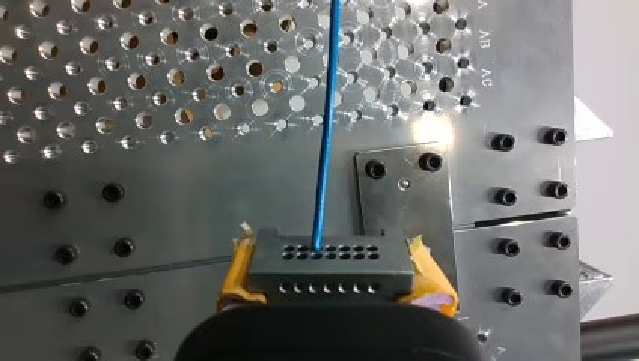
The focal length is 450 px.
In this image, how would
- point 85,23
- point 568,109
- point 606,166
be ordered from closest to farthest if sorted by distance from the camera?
point 85,23, point 568,109, point 606,166

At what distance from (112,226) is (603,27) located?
0.999ft

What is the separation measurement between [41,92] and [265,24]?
0.388ft

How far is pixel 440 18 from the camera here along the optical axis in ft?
0.781

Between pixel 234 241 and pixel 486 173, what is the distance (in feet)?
0.475

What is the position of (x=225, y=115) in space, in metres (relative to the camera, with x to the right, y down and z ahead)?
(-0.051, -0.041, 0.238)

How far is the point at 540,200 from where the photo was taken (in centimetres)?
25.9

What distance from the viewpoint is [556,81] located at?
248 mm

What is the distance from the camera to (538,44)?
244 millimetres

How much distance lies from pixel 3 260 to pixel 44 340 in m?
0.049

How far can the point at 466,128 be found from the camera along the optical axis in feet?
0.816

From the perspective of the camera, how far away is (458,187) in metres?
0.254

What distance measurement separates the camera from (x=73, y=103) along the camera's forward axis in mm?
232

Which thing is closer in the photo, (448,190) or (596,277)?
(448,190)

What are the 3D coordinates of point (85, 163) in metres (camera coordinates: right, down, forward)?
(-0.123, -0.016, 0.237)

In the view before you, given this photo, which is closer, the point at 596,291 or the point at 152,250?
the point at 152,250

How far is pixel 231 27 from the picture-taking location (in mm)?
231

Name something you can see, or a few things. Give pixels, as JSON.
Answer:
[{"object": "blue cable", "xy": [324, 128]}, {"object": "connector", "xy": [332, 266]}]
